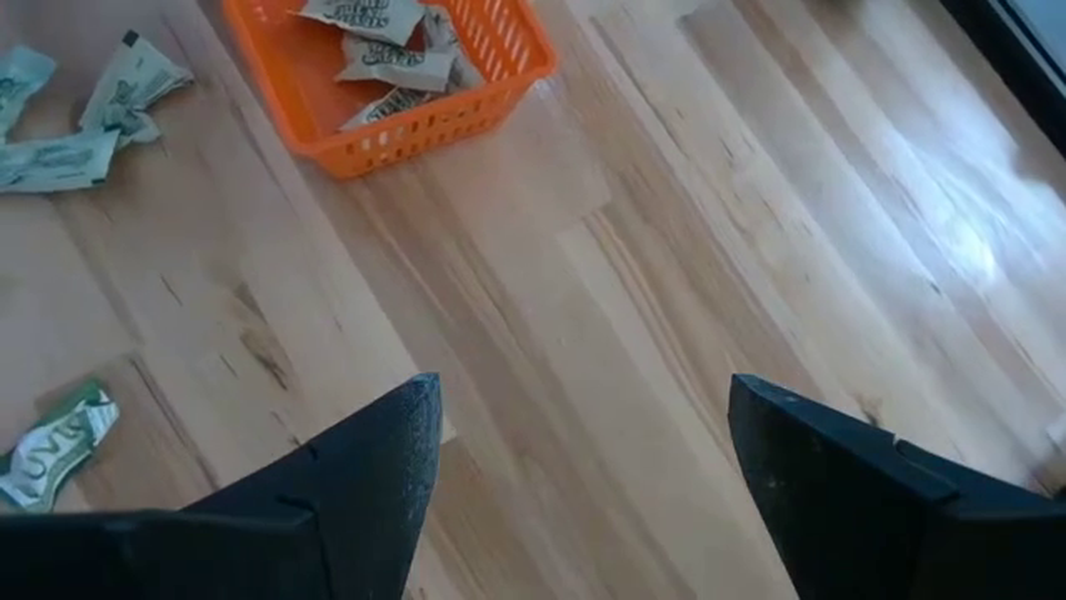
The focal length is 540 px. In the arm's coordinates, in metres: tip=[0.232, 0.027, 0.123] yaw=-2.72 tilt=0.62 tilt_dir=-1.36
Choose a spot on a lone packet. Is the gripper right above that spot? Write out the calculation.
Lone packet: pixel (60, 442)
Where the gripper would land: (517, 416)
Gap right in the picture ~ -0.177 m
Gap up in the picture ~ -0.011 m
Picture right, in the arm's axes = (cos(yaw), sin(yaw)) = (cos(-2.72), sin(-2.72)) = (-0.912, -0.409)
Picture up, in the arm's axes = (-sin(yaw), cos(yaw)) = (0.409, -0.912)
Move = gap right * picture right + gap up * picture up = -0.177 * (-0.912, -0.409) + (-0.011) * (0.409, -0.912) = (0.157, 0.082) m
Target = tip + move = (0.232, 0.027) + (0.157, 0.082) = (0.389, 0.109) m
Distance to move = sqrt(0.157**2 + 0.082**2) = 0.177 m
Lined up (within 0.02 m)? 0.177 >= 0.02, so no
